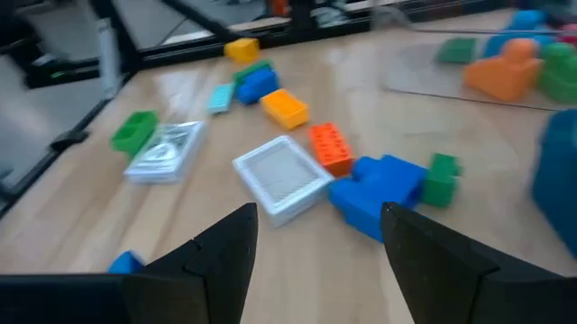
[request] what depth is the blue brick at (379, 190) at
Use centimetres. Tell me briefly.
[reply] From where the picture was taken, the blue brick at (379, 190) is about 22.9 centimetres away.
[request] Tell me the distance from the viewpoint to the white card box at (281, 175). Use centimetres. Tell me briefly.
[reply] Looking through the camera, the white card box at (281, 175) is about 28.1 centimetres away.
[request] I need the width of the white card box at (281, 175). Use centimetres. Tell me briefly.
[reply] For the white card box at (281, 175), the width is 6.9 centimetres.
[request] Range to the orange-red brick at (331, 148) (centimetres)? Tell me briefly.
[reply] The camera is separated from the orange-red brick at (331, 148) by 29.2 centimetres.
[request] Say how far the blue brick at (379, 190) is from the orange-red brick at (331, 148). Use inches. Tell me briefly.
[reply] distance from the blue brick at (379, 190) to the orange-red brick at (331, 148) is roughly 3.1 inches
